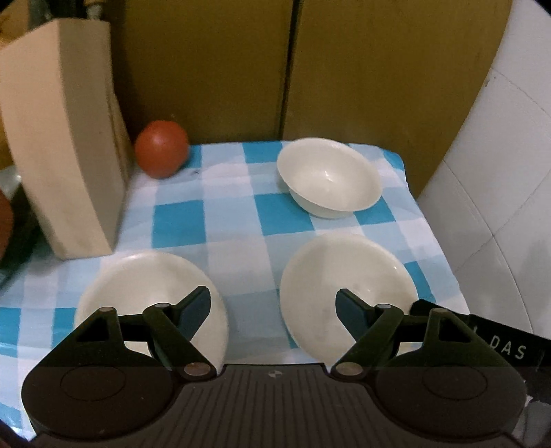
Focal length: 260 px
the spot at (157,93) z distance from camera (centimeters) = 25.1
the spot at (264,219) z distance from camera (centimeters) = 26.3
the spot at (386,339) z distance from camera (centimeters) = 7.4
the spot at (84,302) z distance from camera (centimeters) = 14.6
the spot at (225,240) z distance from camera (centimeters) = 24.2
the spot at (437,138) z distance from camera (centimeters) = 38.8
